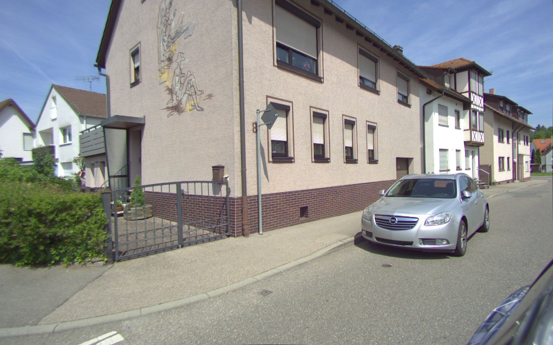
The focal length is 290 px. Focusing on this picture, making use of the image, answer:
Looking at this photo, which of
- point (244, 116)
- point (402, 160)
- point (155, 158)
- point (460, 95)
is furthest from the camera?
point (460, 95)

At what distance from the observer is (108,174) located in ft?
32.3

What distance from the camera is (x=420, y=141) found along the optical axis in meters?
15.4

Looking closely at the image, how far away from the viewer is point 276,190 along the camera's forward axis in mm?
7117

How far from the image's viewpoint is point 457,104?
67.2ft

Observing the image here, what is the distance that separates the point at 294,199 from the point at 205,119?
9.96 ft

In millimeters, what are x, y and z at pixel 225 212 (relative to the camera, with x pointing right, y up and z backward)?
(-1059, -940, -6475)

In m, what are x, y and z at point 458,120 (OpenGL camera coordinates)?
(13.83, 3.49, -21.26)

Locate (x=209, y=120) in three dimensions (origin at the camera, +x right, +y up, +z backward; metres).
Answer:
(-1.52, 1.14, -6.89)

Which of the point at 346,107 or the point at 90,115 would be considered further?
the point at 90,115

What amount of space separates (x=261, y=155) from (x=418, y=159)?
11.4 metres

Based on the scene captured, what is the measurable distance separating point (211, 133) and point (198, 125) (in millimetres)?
640

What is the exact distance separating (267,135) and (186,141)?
230cm

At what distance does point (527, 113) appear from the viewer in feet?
118

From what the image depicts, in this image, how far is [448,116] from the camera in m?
19.5

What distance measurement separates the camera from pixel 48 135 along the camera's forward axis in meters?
25.9

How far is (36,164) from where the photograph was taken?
16076 millimetres

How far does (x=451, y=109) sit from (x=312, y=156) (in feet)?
53.4

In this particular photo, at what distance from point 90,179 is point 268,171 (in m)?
11.4

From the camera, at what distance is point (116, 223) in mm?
8016

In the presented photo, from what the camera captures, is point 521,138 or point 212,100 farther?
point 521,138

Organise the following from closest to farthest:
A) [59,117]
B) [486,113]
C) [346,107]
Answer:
[346,107] → [59,117] → [486,113]
